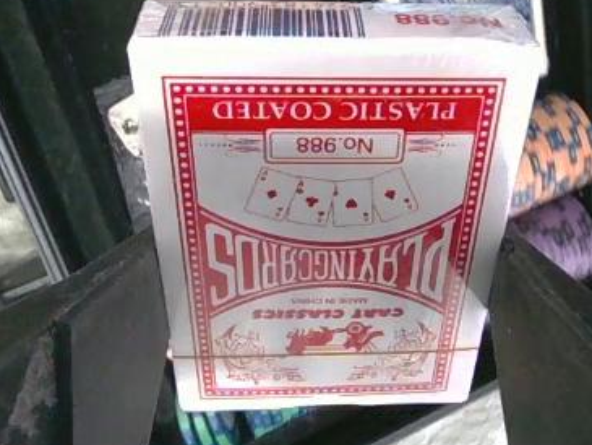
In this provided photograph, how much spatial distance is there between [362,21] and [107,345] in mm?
64

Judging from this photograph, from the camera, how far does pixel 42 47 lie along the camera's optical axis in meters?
0.19

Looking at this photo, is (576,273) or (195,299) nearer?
(195,299)

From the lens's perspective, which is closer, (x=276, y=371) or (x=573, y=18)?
(x=276, y=371)

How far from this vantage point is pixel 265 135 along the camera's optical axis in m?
0.12

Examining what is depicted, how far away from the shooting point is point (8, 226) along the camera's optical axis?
0.23 metres

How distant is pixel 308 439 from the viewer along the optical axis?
0.28 metres

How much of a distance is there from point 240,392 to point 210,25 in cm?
8.2

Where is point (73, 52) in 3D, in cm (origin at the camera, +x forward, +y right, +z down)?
(20.7, -6.4, -5.0)

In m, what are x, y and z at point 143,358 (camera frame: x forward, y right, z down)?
(0.126, -0.026, 0.023)

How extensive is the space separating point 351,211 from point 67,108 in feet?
0.35

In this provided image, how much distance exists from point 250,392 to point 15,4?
114mm

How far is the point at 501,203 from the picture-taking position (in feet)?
0.41

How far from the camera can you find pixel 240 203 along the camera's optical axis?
0.13 metres

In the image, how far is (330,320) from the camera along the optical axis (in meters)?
0.14

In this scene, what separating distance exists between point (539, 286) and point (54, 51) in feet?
0.50

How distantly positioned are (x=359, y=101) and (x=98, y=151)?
124 millimetres

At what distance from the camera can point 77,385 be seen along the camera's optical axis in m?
0.10

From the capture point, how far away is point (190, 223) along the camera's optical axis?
0.423 feet

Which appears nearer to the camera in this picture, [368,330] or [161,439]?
[368,330]

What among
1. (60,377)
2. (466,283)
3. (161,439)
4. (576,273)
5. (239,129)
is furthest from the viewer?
(576,273)

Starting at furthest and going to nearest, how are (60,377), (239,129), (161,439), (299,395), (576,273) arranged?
1. (576,273)
2. (161,439)
3. (299,395)
4. (239,129)
5. (60,377)

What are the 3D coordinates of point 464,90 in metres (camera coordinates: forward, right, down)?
(0.111, 0.027, -0.021)
